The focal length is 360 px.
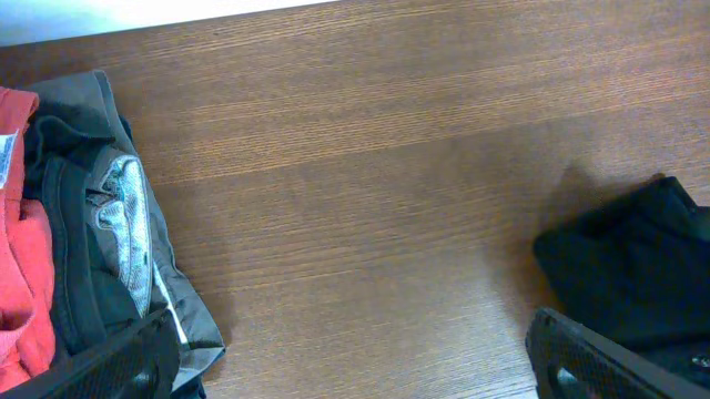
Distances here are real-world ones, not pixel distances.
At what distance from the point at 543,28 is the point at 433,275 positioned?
10.59 inches

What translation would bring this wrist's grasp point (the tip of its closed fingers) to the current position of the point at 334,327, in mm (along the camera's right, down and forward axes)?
(-19, 81, 227)

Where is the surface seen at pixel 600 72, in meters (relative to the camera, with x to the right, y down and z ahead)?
(0.246, -0.128, 0.358)

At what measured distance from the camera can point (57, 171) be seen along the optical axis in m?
0.244

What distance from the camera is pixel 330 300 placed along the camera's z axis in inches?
12.76

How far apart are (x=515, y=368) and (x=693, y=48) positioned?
372mm

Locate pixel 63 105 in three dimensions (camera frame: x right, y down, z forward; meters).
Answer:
(-0.227, -0.074, 0.277)

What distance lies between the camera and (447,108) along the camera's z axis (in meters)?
0.344

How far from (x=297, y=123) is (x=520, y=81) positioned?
0.725 feet

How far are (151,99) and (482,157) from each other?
12.25 inches

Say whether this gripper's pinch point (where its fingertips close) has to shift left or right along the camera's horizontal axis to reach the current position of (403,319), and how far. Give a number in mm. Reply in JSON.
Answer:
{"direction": "right", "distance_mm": 44}

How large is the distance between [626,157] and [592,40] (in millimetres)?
123

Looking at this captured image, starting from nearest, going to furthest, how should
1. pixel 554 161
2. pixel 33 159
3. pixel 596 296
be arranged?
pixel 33 159
pixel 596 296
pixel 554 161

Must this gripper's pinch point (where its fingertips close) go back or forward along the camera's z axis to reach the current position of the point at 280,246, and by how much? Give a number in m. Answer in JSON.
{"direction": "forward", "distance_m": 0.229}

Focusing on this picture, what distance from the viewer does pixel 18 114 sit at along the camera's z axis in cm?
24.1

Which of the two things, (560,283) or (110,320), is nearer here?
(110,320)

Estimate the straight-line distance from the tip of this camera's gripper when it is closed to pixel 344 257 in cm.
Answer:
23.3

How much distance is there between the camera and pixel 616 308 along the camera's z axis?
0.308 m

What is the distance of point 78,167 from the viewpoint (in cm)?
25.1

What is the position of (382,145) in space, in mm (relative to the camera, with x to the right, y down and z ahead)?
(24, -51, 337)

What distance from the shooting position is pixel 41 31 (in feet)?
1.021

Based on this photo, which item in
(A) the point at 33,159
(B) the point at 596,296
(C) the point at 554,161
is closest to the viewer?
(A) the point at 33,159

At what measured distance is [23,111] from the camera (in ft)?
0.802

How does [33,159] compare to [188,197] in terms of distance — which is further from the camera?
[188,197]

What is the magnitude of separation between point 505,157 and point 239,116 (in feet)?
0.832

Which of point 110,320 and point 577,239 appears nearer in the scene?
point 110,320

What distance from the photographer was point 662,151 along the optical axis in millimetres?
357
